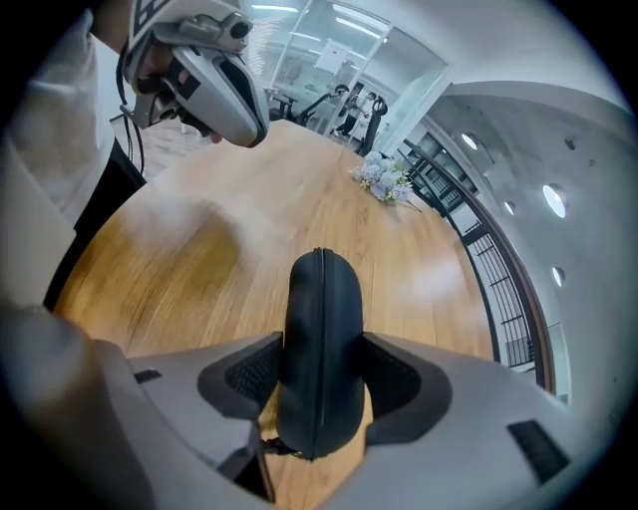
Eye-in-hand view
Operator: Is it the point at (x=258, y=156) or the point at (x=325, y=160) that's farther from the camera?
Robot: point at (x=325, y=160)
Operator: Could you figure out which of the point at (x=379, y=201) and the point at (x=387, y=298) is farther away?
Robot: point at (x=379, y=201)
Operator: How much distance separates the camera from the point at (x=230, y=317), in inches? Number only.
Robot: 4.8
Operator: What margin of depth does the point at (x=325, y=243) have over the point at (x=215, y=272), in inches? Number only.
Robot: 3.0
Operator: Give me the direct distance from the point at (x=258, y=156) to the point at (x=215, y=272). In inches, please. Number only.
Robot: 10.1
